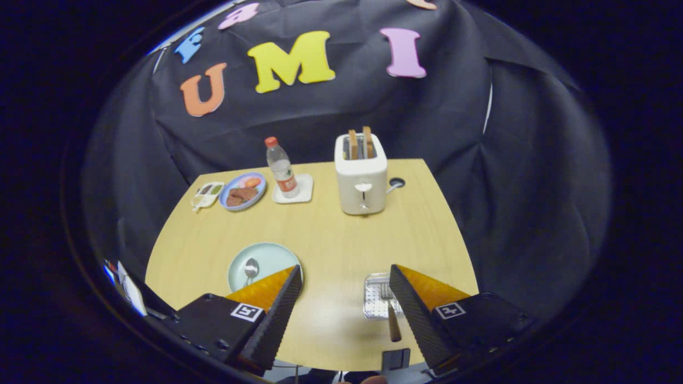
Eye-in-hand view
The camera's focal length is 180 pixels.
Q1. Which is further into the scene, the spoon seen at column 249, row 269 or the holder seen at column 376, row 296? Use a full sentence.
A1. In terms of distance to the camera, between the spoon seen at column 249, row 269 and the holder seen at column 376, row 296 the larger belongs to the spoon.

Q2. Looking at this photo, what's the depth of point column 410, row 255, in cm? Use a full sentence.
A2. In camera coordinates, point column 410, row 255 has a depth of 37.0 cm.

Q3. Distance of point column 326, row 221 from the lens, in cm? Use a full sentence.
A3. Measured from the camera, point column 326, row 221 is 48.6 cm away.

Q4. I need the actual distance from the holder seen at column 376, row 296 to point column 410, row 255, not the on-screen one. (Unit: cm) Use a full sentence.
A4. As the crow flies, the holder seen at column 376, row 296 to point column 410, row 255 is 14.5 cm.

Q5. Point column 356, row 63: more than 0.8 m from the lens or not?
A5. no

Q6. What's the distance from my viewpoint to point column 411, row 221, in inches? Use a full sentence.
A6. In this image, the depth of point column 411, row 221 is roughly 17.9 in.

